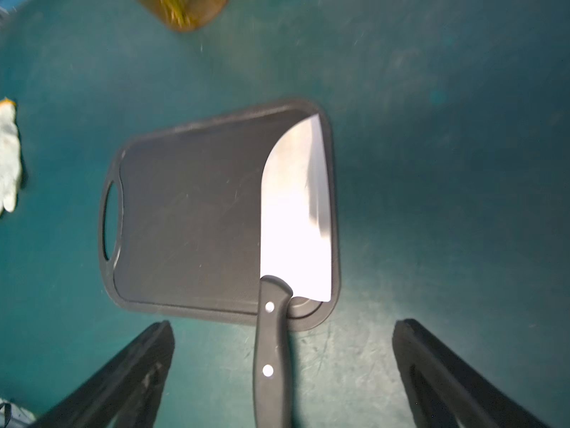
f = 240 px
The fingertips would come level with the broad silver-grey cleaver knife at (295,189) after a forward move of 15.4 centimetres.
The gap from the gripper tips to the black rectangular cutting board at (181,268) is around 21.4 centimetres.
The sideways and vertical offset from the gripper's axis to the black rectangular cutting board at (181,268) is 11.5 centimetres to the left and 9.4 centimetres down.
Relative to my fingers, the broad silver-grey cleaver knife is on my right.
